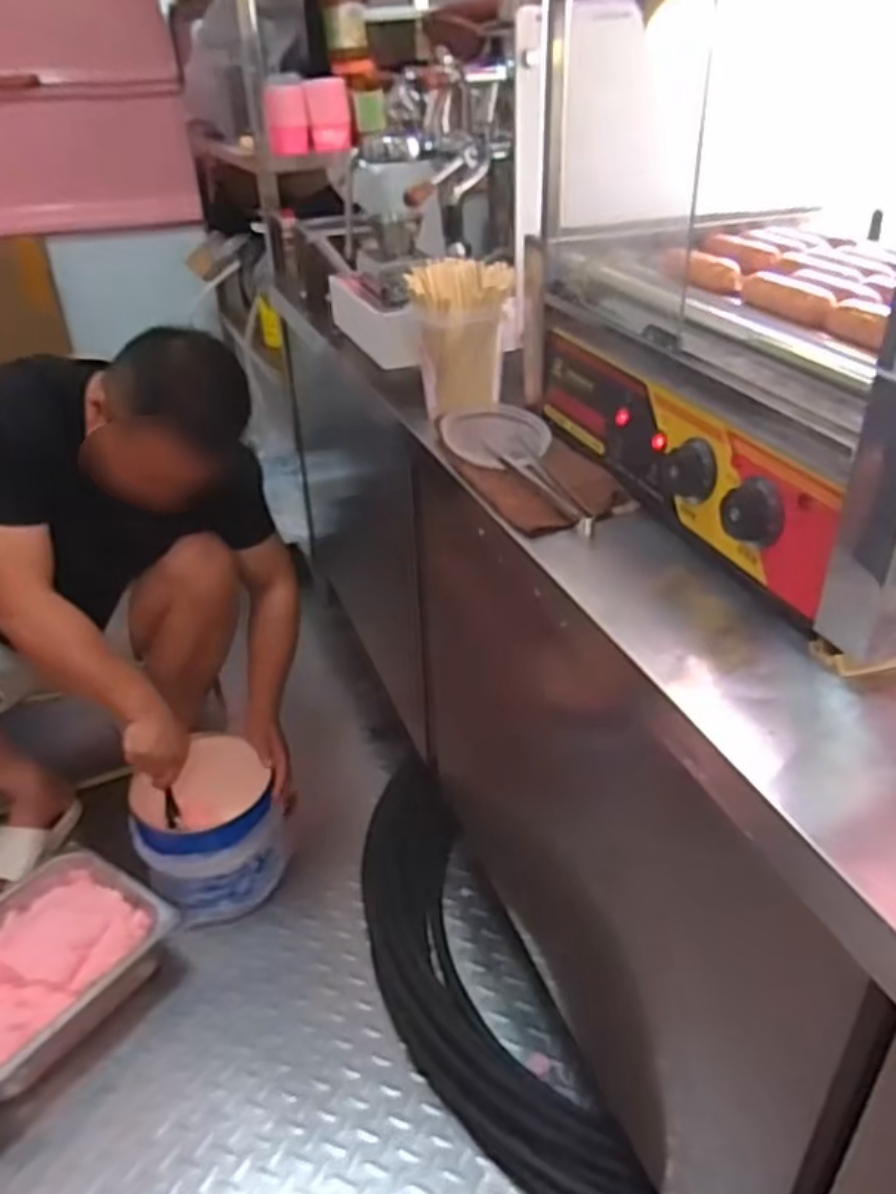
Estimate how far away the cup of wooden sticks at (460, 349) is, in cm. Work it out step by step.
Opposite edges: (446, 256), (445, 416)
Real span ≈ 18.9 cm
Span in the image = √((446 - 445)² + (416 - 256)²) = 160 px
Focal length ≈ 870 px
Distance from the camera = focal length · real span / span in the image = 870 · 18.9 / 160 = 102.8 cm
